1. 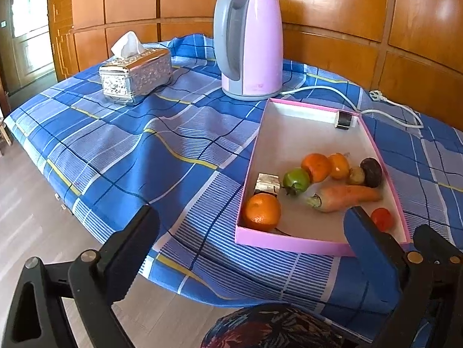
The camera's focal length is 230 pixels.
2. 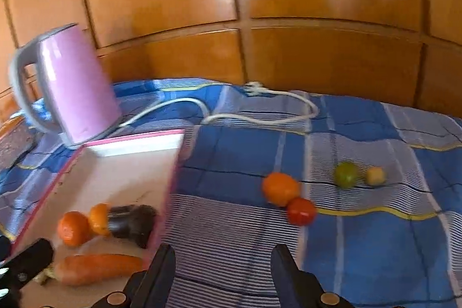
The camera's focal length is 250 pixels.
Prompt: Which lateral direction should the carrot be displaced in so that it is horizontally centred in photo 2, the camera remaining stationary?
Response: right

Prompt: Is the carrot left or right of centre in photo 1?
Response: right

